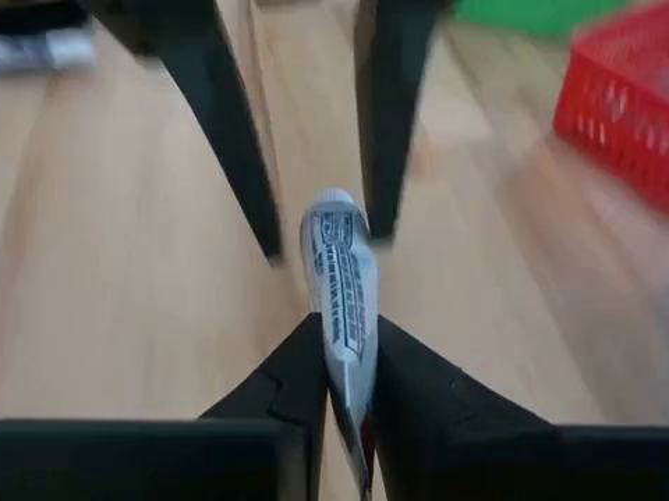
* **the point at (547, 404) depth estimate (inches):** 7.2
* **the point at (666, 253) z-depth (inches):** 9.2
* **the point at (400, 181) z-depth (inches):** 4.5
* **farther object (the point at (512, 415) | the point at (482, 329)):** point at (482, 329)
* **depth to the point at (434, 270) (inches):** 8.6
* **the point at (482, 329) to the point at (666, 253) straight line (inches):** 4.4
